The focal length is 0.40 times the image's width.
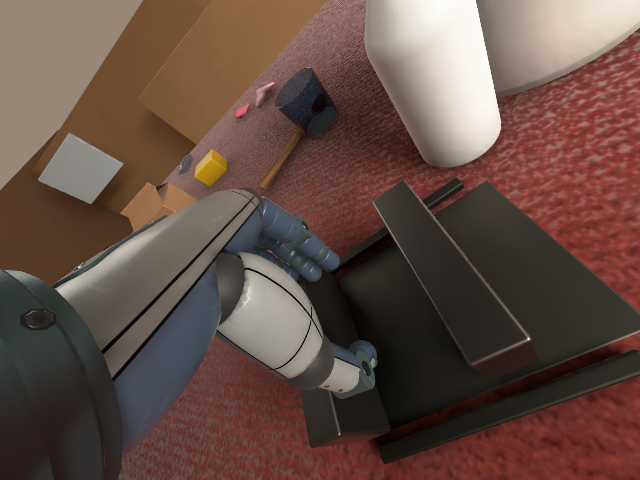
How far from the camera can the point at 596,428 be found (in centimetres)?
13.0

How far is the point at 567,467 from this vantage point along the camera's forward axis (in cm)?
13.0

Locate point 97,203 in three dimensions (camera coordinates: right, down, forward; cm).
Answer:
(-166.5, -27.3, 201.4)

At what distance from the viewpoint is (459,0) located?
0.488 feet

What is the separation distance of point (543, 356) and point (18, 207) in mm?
2414

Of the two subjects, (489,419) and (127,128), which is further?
(127,128)

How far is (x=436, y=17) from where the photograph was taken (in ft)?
0.491

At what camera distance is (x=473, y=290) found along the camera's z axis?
0.131m

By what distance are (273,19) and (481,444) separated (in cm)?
165.2

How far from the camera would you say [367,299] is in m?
0.237

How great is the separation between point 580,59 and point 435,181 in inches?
5.21

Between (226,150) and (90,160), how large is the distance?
4.550ft

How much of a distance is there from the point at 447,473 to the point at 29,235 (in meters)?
2.254

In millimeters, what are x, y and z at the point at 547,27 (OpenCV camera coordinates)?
(161, -150, 190)

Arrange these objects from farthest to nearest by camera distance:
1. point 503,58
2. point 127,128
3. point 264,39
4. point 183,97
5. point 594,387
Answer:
1. point 127,128
2. point 183,97
3. point 264,39
4. point 503,58
5. point 594,387

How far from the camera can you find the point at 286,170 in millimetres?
429

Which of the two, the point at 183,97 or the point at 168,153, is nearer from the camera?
the point at 183,97

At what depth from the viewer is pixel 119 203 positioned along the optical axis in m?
2.056

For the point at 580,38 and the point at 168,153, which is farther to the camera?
the point at 168,153

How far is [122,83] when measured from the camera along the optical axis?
1545 mm

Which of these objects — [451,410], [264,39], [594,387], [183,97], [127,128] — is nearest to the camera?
[594,387]

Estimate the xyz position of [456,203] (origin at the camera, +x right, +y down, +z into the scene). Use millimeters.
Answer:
(114, -31, 225)

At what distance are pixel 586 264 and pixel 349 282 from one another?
0.164 metres
